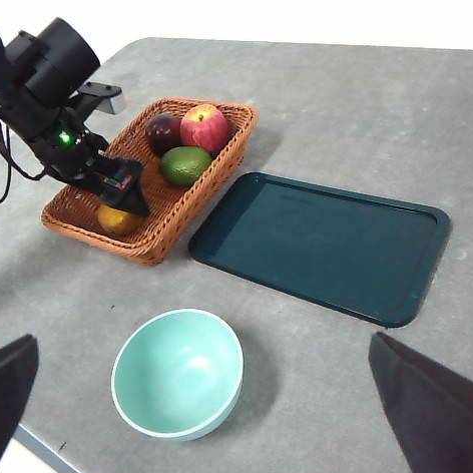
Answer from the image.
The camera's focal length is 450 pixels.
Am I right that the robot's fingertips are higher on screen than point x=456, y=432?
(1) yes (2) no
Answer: (1) yes
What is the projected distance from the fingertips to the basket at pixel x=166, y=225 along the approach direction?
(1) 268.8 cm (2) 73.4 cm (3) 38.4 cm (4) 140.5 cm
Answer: (3) 38.4 cm
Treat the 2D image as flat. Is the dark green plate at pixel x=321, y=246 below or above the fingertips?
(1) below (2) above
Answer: (2) above
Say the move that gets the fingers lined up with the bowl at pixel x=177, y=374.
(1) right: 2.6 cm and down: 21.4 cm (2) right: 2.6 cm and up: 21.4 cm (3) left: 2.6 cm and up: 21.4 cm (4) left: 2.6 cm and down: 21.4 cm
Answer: (4) left: 2.6 cm and down: 21.4 cm
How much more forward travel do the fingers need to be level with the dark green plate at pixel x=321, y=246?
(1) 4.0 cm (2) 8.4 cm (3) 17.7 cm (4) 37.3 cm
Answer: (4) 37.3 cm
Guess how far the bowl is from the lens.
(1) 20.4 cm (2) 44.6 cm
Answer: (2) 44.6 cm
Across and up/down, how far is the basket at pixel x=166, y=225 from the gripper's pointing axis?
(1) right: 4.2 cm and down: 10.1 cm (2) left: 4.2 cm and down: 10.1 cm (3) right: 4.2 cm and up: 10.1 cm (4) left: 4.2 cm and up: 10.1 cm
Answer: (2) left: 4.2 cm and down: 10.1 cm
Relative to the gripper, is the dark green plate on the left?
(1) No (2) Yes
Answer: (1) No
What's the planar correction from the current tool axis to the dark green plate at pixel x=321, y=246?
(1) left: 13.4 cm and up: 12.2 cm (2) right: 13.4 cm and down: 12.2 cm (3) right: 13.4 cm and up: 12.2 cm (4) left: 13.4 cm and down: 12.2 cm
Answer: (2) right: 13.4 cm and down: 12.2 cm
